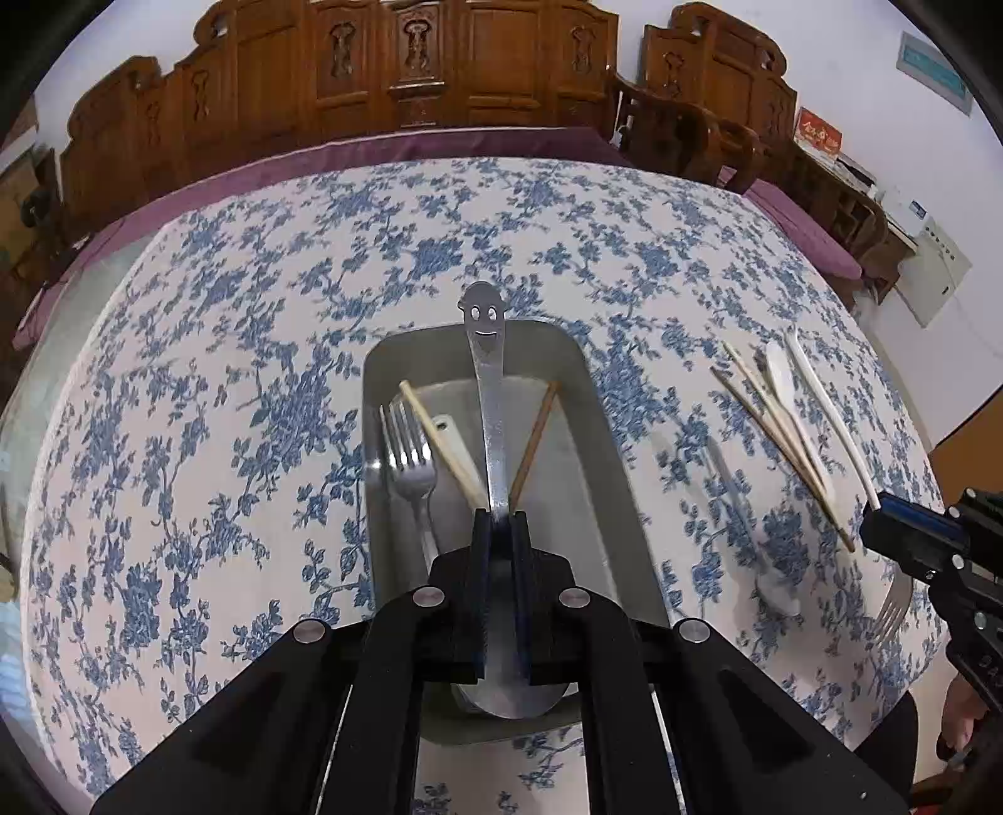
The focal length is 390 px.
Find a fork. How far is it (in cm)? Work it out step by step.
Pixel: (409, 454)
Opposite edges: (394, 488), (436, 480)
Apparent span = sqrt((436 - 394)^2 + (488 - 480)^2) = 43 px
True span: about 2.5 cm
Distance from the camera = focal length * true span / apparent span = 390 * 2.5 / 43 = 22.7 cm
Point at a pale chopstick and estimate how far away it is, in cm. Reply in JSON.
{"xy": [475, 491], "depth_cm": 19.5}
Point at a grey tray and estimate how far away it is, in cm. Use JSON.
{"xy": [580, 508], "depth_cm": 22.2}
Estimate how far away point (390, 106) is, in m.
0.789
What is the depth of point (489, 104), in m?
0.831
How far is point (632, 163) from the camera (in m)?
0.795
